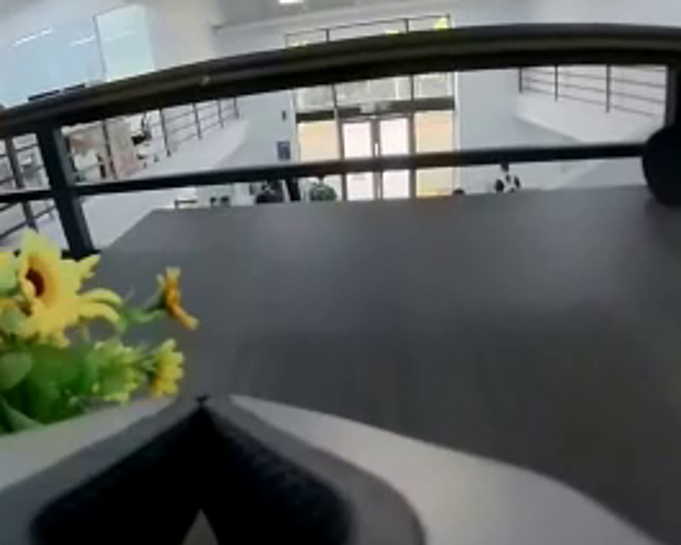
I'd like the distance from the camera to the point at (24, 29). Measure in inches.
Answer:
About 130.7 inches
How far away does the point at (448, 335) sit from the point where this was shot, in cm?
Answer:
About 36.5 centimetres
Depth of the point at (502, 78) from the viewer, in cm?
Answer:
About 657.6 centimetres
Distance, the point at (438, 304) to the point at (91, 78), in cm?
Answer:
About 546.9 centimetres
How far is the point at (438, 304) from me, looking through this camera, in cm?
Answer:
About 40.4 centimetres
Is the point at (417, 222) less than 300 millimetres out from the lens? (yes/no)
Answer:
No
